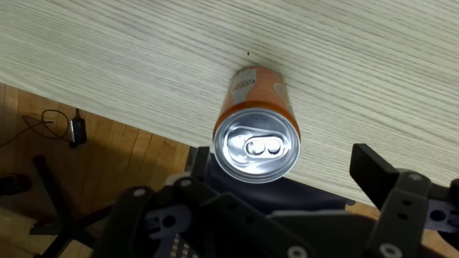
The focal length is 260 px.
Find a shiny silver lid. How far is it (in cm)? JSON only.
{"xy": [257, 139], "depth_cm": 16.0}
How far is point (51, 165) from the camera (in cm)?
127.3
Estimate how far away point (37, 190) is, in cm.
135.9
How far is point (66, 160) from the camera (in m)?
1.251
